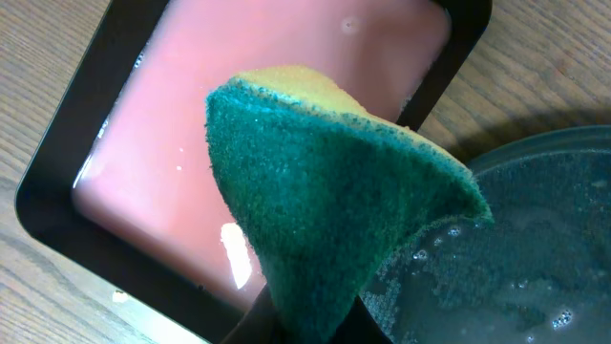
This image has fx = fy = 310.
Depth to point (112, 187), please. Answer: roughly 224 mm
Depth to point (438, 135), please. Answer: roughly 218 mm
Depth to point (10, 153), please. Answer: roughly 228 mm
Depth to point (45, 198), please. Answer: roughly 204 mm
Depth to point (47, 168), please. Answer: roughly 196 mm
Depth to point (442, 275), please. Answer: roughly 226 mm
